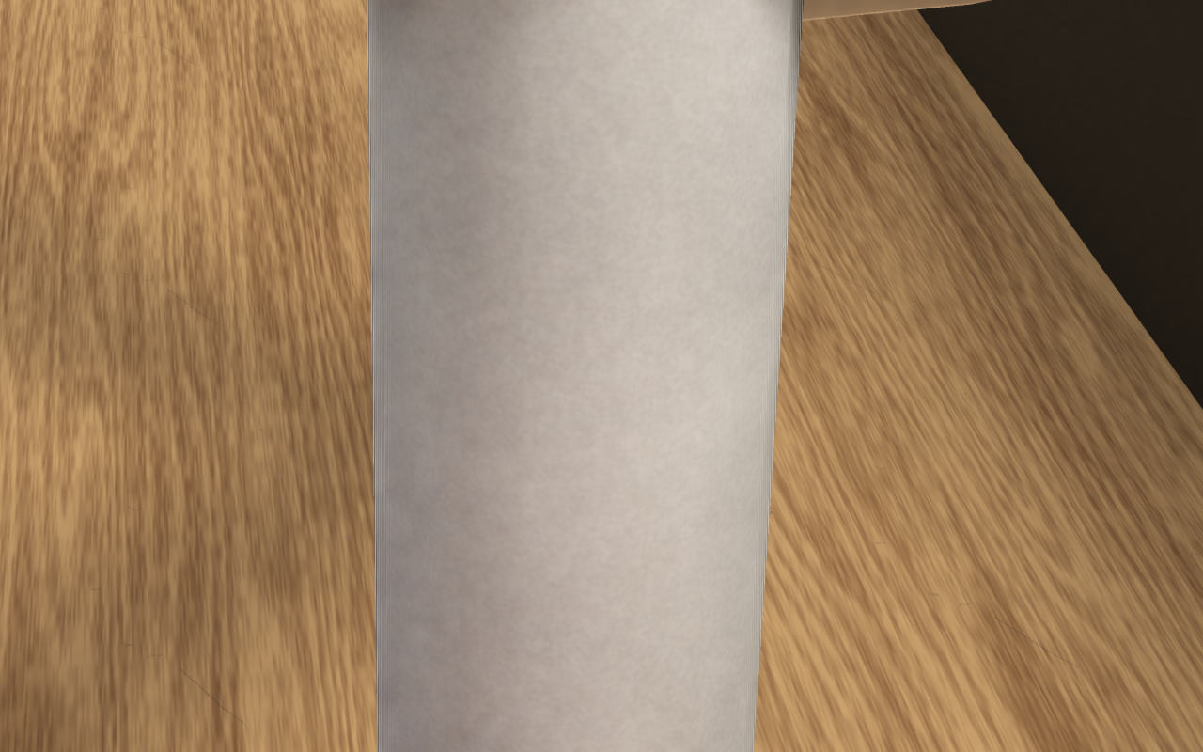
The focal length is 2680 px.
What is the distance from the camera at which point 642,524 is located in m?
0.315

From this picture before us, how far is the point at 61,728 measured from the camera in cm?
75.9

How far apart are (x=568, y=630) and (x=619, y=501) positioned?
19 mm

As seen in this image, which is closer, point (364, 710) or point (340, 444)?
point (364, 710)

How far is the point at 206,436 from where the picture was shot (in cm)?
90.5

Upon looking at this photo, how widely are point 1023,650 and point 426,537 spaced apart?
0.512 meters

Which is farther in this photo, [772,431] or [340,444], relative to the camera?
[340,444]

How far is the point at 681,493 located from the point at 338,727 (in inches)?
18.26

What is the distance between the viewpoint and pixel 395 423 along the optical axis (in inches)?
12.63

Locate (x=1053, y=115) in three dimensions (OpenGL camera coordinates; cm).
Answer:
(18.3, 10.6, -108.9)

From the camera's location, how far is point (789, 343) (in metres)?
0.977

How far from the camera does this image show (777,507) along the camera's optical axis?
2.874 feet

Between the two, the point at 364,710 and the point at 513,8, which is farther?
the point at 364,710

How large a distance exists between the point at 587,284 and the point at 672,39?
3.0cm

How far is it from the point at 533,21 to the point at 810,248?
76.8 cm

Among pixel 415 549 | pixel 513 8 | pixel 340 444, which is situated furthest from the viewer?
pixel 340 444

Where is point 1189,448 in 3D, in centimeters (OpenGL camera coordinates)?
(20.1, -2.5, -91.8)

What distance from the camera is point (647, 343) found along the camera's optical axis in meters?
0.303

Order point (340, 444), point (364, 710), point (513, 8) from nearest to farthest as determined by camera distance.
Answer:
point (513, 8)
point (364, 710)
point (340, 444)

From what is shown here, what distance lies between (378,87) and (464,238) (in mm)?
21

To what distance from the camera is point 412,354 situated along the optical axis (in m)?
0.313

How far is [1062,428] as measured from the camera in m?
0.928

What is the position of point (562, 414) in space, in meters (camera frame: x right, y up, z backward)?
(-0.004, -0.004, -0.306)
